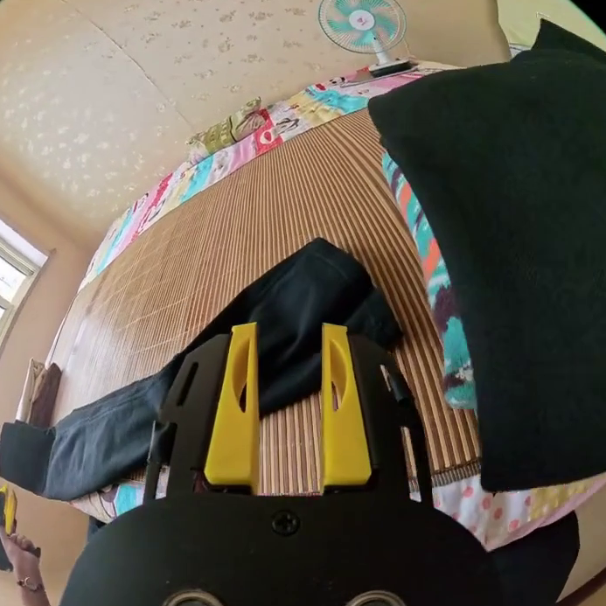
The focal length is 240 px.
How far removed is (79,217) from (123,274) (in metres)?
1.347

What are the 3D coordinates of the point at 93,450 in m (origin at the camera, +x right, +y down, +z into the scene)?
(-0.342, 0.232, 0.254)

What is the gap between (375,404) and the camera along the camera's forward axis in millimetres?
76

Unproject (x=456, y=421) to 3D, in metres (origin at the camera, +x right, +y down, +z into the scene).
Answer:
(0.117, 0.084, 0.150)

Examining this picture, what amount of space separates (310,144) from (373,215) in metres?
0.368

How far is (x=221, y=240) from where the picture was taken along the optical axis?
1.500 ft

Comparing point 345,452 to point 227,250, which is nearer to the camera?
point 345,452

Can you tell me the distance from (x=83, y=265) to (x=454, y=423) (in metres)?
2.207

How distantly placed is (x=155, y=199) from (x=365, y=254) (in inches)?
48.28

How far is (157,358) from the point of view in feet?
1.116

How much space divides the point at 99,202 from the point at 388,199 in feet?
6.113

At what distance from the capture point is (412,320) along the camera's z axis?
211 millimetres

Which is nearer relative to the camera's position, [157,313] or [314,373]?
[314,373]

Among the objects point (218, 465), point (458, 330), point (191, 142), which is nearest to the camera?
point (218, 465)

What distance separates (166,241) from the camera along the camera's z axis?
596mm

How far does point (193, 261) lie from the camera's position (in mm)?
470

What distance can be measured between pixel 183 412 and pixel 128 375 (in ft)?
1.315

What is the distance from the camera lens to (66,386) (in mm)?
475

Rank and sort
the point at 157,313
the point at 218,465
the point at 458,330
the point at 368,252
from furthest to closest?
the point at 157,313
the point at 368,252
the point at 458,330
the point at 218,465

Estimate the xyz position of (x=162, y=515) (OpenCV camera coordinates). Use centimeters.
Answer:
(-3.1, 4.7, 3.5)

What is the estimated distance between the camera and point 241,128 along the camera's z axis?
0.957 m

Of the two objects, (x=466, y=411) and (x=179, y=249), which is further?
(x=179, y=249)

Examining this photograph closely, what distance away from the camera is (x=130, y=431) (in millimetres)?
249
